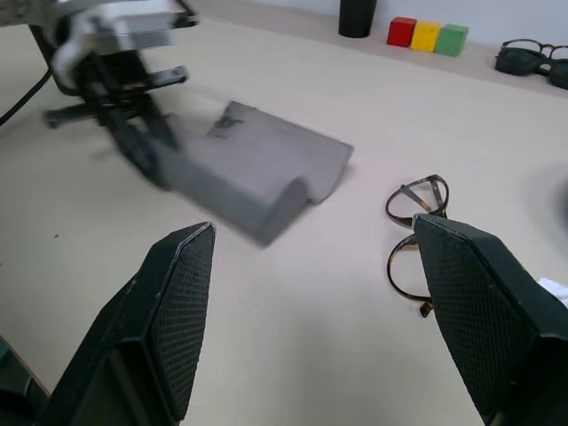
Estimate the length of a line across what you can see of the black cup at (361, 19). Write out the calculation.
Real size ≈ 6.2 cm
Opposite edges: (340, 19), (373, 19)
Size in the image = 373 − 340 = 33 px
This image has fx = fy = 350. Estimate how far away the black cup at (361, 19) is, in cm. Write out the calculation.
Depth = focal length × real size ÷ size in the image = 350 × 6.2 ÷ 33 = 65.8 cm
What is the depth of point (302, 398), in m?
0.169
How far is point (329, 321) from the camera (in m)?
0.204
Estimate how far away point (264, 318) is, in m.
0.205
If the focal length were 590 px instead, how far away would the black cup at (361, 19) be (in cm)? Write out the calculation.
Depth = focal length × real size ÷ size in the image = 590 × 6.2 ÷ 33 = 110.8 cm
